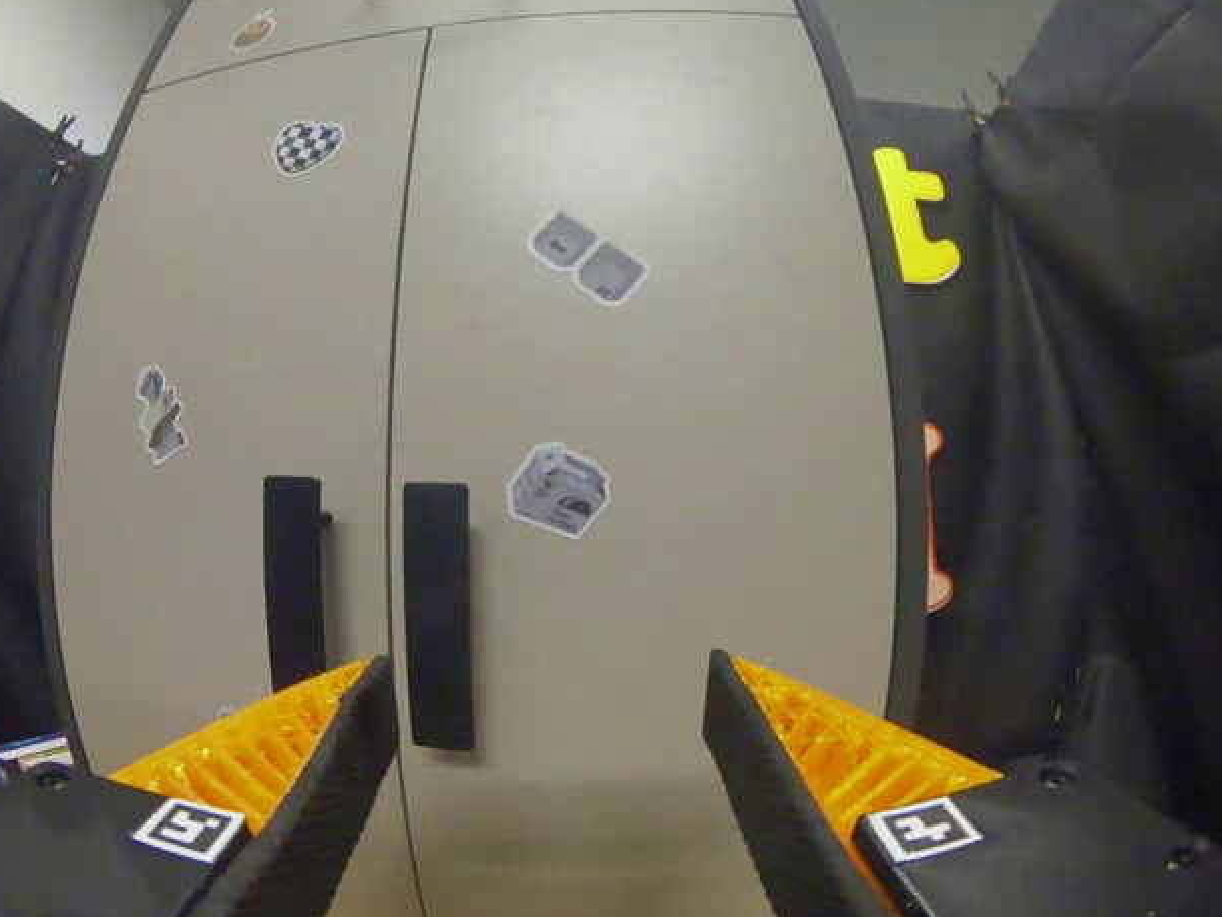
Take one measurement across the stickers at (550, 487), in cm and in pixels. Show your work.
True size ≈ 4.6 cm
Edge pixels: (514, 470), (602, 512)
Size in pixels = √((602 - 514)² + (512 - 470)²) = 98 px
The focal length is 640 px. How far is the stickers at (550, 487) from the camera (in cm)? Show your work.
Depth = focal length · true size / size in pixels = 640 · 4.6 / 98 = 30.0 cm
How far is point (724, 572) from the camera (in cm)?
27.9
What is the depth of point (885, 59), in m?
0.93
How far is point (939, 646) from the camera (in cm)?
75.2
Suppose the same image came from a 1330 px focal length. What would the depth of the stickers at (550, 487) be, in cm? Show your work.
Depth = focal length · true size / size in pixels = 1330 · 4.6 / 98 = 62.4 cm
